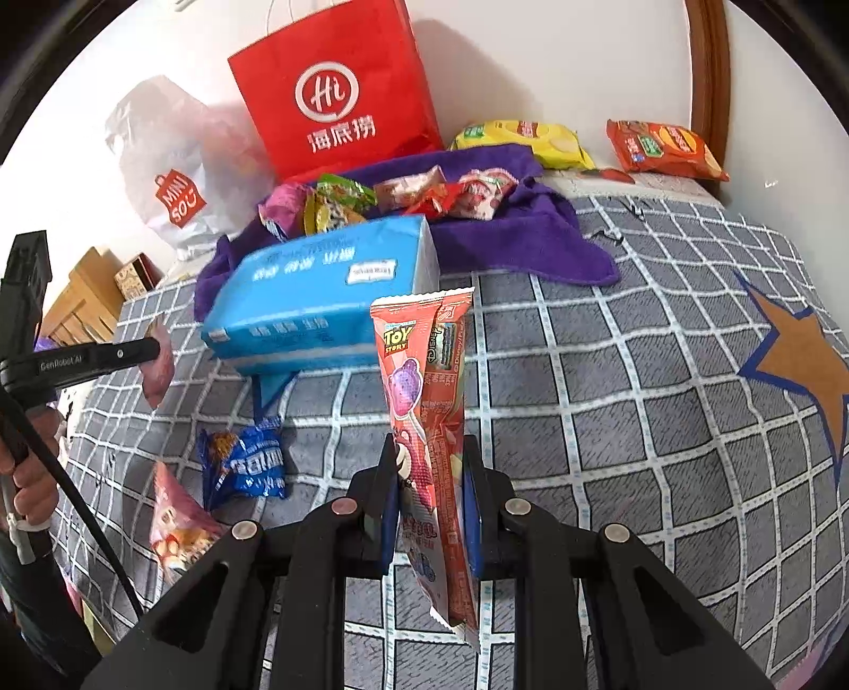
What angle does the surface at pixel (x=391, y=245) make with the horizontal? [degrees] 7
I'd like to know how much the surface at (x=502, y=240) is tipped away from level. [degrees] 78
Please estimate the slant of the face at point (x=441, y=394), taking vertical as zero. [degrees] 46
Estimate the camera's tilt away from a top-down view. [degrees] 43
